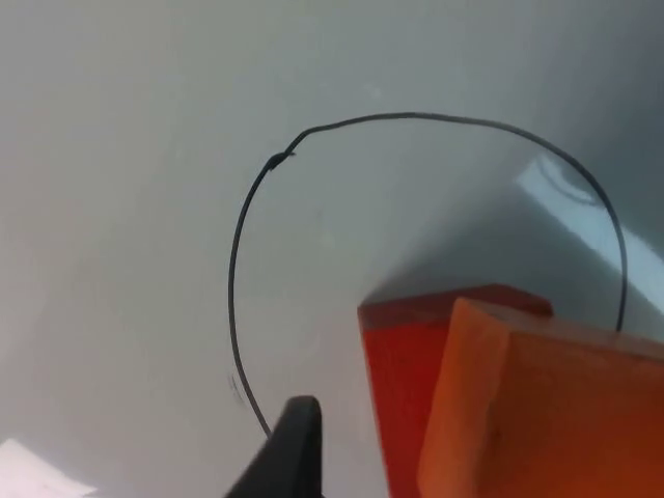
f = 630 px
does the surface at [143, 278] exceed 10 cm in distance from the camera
yep

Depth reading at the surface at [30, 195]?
That's 22.5 cm.

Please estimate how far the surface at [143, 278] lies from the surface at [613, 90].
Close to 17.3 cm.

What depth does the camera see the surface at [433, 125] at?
Close to 21.9 cm.

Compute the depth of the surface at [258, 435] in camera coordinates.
About 22.3 cm.

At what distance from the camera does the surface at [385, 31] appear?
21.9 cm, roughly.

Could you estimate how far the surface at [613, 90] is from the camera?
About 21.7 cm.

